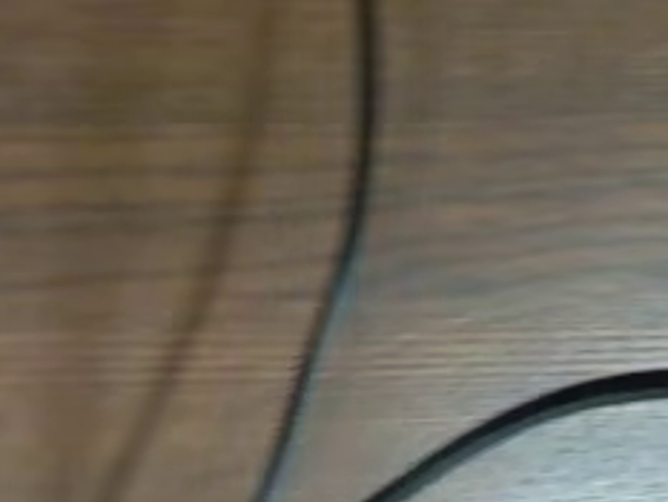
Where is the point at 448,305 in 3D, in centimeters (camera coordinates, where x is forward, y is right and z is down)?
(20.4, 2.6, 1.2)

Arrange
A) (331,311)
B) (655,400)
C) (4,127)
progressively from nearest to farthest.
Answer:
(4,127) < (331,311) < (655,400)

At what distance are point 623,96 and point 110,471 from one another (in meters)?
0.135

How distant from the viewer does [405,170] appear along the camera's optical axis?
19.5cm

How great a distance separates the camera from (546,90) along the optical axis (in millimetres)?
197

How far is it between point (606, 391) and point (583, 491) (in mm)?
27

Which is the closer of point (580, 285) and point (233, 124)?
point (233, 124)

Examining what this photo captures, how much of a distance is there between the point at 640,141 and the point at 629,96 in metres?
0.011

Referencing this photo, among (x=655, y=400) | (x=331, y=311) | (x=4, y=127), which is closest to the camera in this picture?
(x=4, y=127)

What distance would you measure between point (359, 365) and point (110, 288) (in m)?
0.054

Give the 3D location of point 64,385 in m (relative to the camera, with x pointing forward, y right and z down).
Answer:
(0.190, -0.052, 0.027)

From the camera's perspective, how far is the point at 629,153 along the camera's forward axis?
0.205 metres

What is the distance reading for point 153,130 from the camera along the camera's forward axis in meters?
0.182

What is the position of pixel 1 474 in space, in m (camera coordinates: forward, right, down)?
(0.191, -0.065, 0.044)

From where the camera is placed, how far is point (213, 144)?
18.6cm

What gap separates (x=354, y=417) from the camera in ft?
0.674

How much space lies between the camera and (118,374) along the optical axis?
7.56 inches

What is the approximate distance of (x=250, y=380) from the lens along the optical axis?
19.8cm

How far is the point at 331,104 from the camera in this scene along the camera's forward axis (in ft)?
0.618

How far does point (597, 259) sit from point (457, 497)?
6.5 cm

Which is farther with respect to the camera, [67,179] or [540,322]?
[540,322]

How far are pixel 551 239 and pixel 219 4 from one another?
0.087 meters
